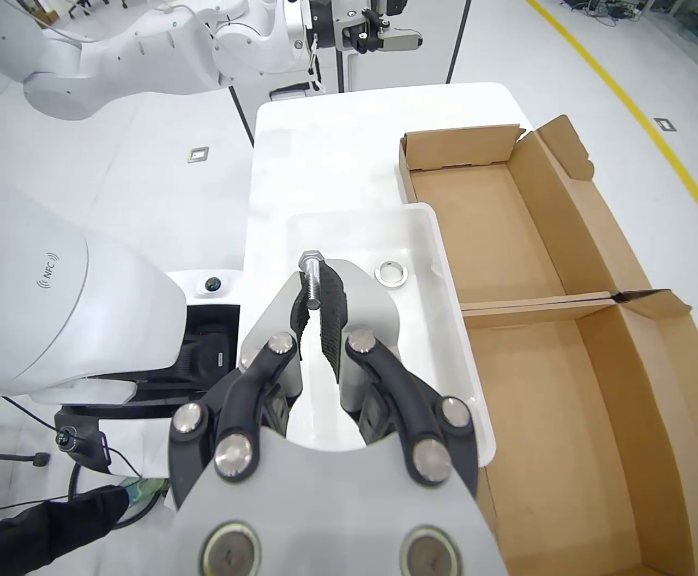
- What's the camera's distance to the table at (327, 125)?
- 22.2in.
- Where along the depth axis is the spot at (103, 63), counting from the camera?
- Depth: 12.9in.
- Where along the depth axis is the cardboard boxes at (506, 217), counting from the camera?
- 17.0in.
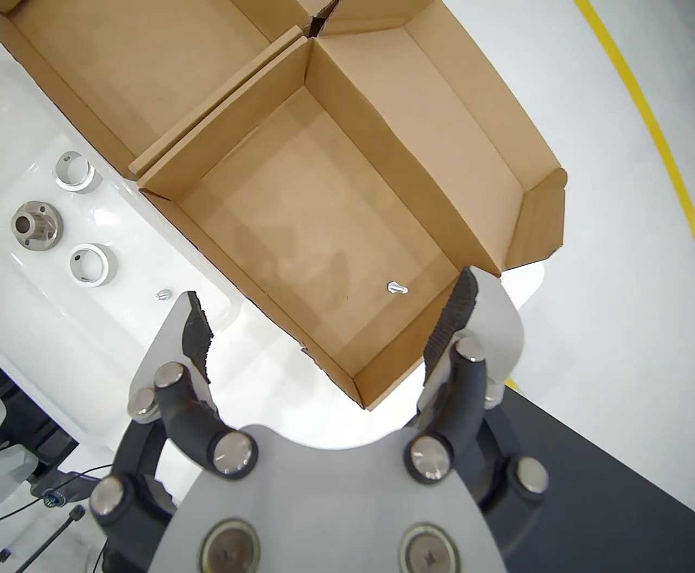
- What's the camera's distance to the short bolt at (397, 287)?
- 13.0in.
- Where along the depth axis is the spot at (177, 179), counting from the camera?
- Depth: 10.4in.
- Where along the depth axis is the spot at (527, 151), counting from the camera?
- 14.6in.
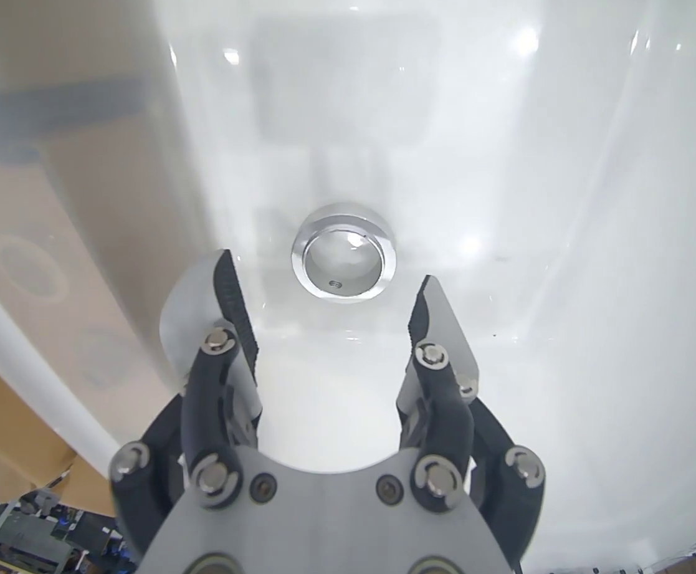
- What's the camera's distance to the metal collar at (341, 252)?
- 5.5in.
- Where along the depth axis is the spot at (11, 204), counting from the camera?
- Depth: 2.3in.
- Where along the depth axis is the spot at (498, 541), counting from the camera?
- 2.4in.
